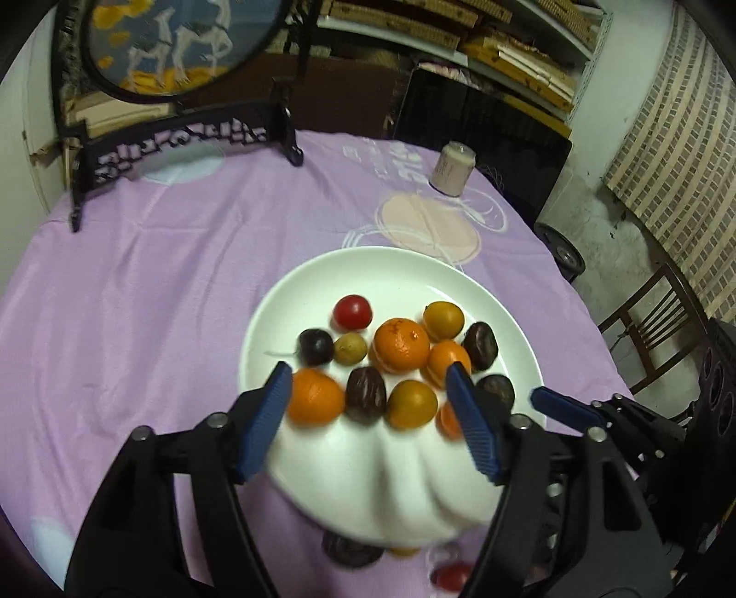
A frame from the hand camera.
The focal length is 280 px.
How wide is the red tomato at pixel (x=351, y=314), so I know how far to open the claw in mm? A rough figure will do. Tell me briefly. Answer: I'd put it at 31 mm.
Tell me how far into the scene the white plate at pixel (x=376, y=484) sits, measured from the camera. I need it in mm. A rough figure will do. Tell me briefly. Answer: 164 mm or so.
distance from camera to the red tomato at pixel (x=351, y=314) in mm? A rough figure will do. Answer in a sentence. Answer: The camera is 221 mm from the red tomato at pixel (x=351, y=314).
